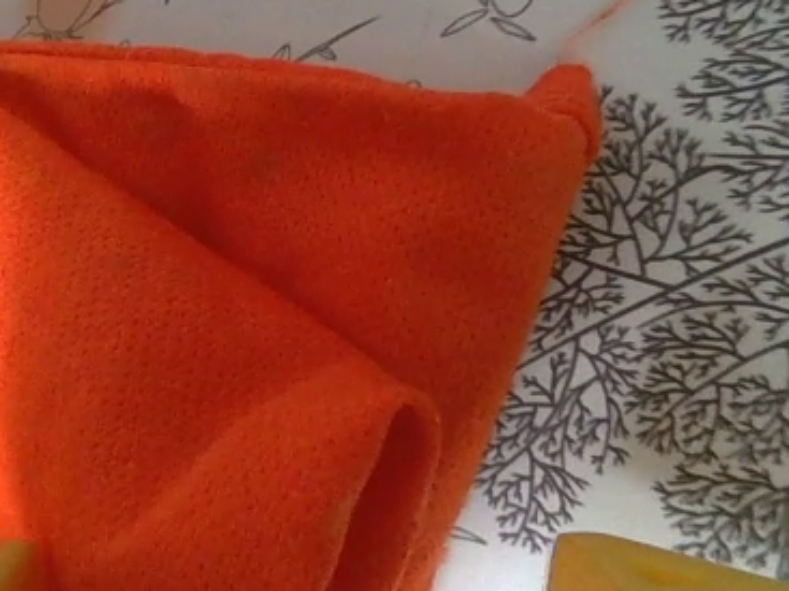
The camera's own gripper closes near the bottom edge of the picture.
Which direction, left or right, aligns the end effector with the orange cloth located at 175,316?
Left.
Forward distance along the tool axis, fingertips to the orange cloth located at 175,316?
1.8 cm.
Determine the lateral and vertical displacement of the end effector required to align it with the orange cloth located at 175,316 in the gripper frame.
1.4 cm left and 2.3 cm up.
